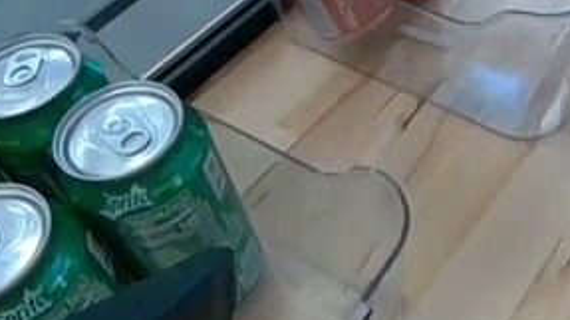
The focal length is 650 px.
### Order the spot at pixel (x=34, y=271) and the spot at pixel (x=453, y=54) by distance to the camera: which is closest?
Closer: the spot at pixel (x=34, y=271)

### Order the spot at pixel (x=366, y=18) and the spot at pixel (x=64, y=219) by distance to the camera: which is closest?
Closer: the spot at pixel (x=64, y=219)

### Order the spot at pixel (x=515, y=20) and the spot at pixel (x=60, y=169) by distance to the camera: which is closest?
Closer: the spot at pixel (x=60, y=169)

